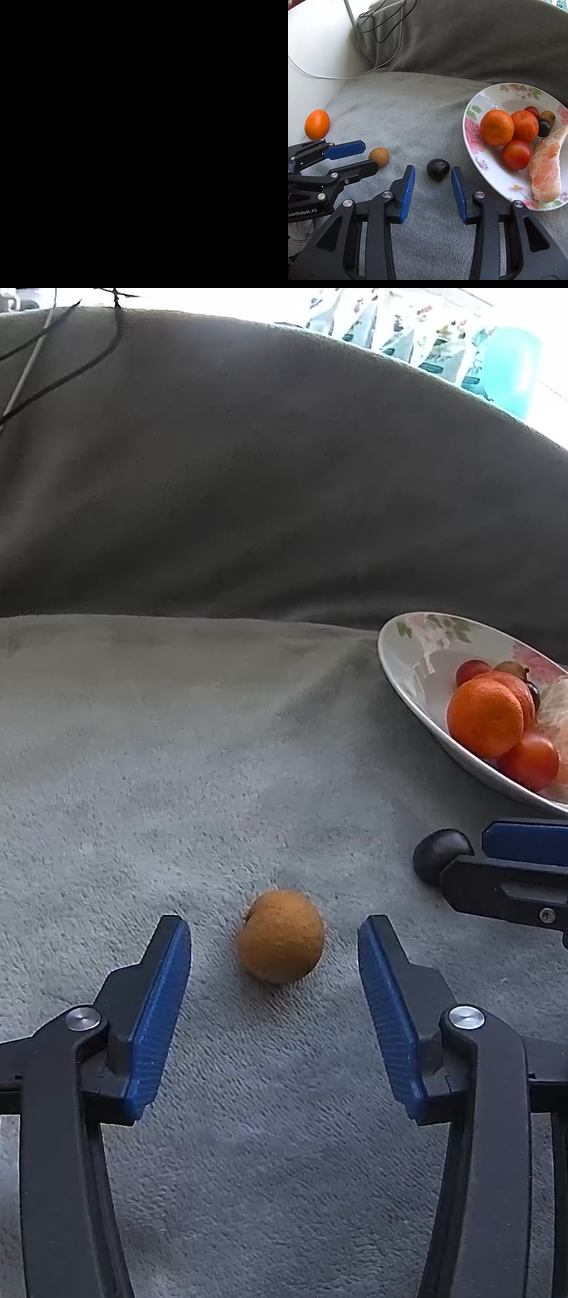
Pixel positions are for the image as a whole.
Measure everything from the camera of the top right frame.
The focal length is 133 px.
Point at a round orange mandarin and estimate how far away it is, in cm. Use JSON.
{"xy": [497, 127], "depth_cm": 11.4}
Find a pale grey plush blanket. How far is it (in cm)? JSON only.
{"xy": [431, 120], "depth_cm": 18.8}
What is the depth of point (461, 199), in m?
0.08
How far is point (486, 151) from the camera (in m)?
0.13
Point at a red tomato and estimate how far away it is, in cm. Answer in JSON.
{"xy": [516, 154], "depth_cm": 10.8}
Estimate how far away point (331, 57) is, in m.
0.27
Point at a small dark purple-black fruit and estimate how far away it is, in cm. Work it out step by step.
Position in the image: (438, 169)
Edges: (430, 178), (444, 159)
Size in the image = sqrt((444 - 430)^2 + (178 - 159)^2) = 24 px
Real size ≈ 2.4 cm
Distance from the camera = focal length * real size / size in the image = 133 * 2.4 / 24 = 13.3 cm
